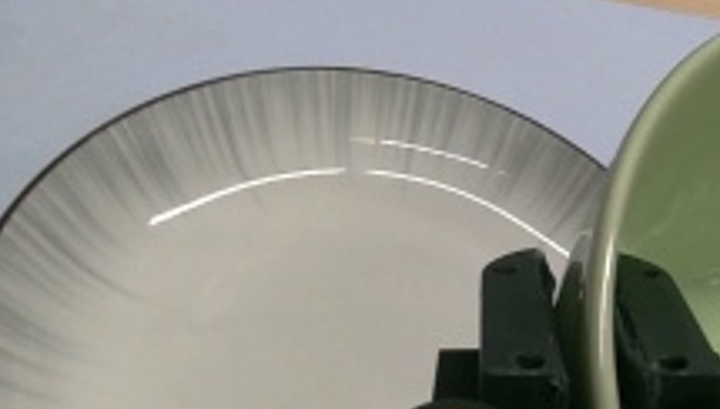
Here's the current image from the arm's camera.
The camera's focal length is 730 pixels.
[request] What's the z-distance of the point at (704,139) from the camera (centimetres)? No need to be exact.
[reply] 10
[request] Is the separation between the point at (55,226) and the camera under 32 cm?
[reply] Yes.
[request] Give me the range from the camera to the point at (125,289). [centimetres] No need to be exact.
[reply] 19
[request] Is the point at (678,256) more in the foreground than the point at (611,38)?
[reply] Yes.
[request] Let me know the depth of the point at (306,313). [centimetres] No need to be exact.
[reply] 20
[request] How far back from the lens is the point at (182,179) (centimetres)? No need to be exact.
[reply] 20
